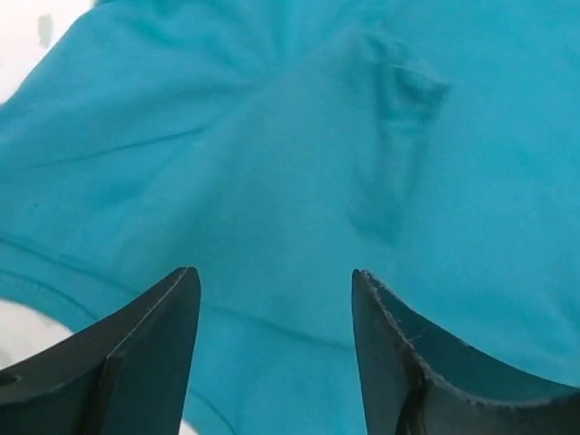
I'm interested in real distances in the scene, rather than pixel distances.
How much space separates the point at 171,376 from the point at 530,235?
0.215 meters

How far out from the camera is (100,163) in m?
0.228

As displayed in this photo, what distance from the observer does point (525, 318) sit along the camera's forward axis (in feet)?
0.873

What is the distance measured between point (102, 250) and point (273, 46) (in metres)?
0.125

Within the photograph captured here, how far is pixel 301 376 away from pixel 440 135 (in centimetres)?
13.9

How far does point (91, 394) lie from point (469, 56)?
0.239m

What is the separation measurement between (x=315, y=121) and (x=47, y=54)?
127 mm

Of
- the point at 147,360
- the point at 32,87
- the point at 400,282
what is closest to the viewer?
the point at 147,360

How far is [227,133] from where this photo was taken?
0.235 m

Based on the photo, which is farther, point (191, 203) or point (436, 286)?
point (436, 286)

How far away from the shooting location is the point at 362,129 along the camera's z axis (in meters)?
0.243

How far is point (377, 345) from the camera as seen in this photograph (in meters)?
0.105

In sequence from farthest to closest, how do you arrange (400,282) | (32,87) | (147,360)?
1. (400,282)
2. (32,87)
3. (147,360)

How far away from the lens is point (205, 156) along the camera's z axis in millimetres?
234

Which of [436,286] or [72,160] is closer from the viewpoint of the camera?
[72,160]

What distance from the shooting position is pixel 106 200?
22.9 cm

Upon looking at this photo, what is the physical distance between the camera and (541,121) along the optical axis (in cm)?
25.7

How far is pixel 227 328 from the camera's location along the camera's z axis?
9.51 inches

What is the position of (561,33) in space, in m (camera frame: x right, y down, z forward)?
(0.144, -0.097, 0.254)

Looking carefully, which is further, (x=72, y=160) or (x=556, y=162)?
(x=556, y=162)

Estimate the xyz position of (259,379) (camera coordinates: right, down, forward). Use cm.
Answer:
(-1.5, 7.9, 24.6)

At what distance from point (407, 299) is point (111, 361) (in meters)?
0.195

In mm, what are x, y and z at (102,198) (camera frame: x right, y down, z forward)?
(-86, -9, 229)
